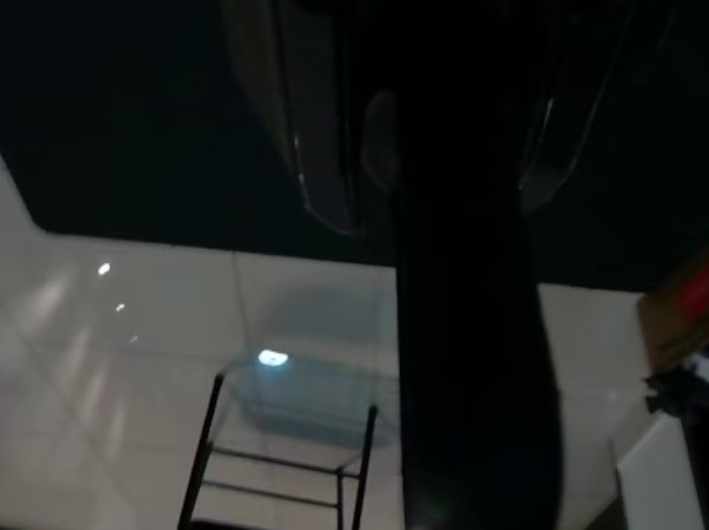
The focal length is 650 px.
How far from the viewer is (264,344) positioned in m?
1.277

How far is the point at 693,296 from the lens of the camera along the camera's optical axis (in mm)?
967

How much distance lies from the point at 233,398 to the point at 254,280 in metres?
0.433

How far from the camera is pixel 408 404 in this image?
6.7 centimetres

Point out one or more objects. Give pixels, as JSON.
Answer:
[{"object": "dark rod", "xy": [474, 300]}]

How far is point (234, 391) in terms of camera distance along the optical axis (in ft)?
4.669

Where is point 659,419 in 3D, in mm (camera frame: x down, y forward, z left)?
(294, 1228, -579)

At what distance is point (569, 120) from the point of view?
0.077 meters

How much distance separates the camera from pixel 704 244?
0.971 meters

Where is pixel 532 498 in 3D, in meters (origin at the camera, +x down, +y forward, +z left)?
(0.023, 0.063, -0.017)

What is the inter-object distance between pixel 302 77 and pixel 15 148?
1012mm

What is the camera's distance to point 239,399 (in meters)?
1.454

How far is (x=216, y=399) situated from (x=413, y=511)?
1457mm

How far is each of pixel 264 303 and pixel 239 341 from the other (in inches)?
5.59

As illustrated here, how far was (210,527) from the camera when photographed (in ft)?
4.056
